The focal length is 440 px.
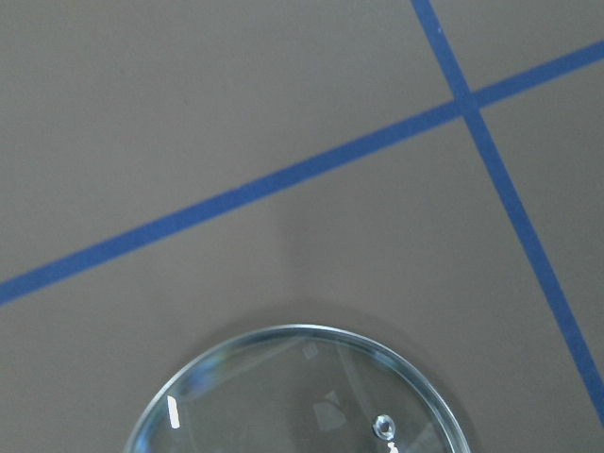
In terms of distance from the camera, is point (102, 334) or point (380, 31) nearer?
point (102, 334)

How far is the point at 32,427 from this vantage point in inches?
9.14

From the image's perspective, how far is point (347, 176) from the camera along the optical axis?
250 millimetres

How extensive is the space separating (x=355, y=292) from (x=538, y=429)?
129mm

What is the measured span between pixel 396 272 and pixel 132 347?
15.1 centimetres

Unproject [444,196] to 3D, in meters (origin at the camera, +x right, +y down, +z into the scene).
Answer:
(0.082, -0.018, 0.252)

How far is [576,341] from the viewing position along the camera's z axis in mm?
249

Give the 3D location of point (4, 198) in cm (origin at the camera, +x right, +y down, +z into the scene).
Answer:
(-16.3, -1.6, 23.9)

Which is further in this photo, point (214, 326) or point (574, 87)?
point (574, 87)

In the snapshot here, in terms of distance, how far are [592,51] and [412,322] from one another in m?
0.198

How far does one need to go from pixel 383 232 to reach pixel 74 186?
0.174 metres

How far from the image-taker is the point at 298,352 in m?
0.240

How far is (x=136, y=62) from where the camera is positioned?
24.9 cm

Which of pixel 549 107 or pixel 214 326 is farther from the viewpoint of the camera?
pixel 549 107

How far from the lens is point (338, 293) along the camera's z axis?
0.805 feet

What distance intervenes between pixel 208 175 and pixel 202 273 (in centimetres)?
5.5

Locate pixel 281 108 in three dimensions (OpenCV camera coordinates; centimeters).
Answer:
(-1.2, -6.9, 25.2)

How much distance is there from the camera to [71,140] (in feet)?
0.801

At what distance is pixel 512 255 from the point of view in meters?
0.252

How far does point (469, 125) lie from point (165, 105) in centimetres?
17.6

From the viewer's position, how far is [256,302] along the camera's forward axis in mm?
242
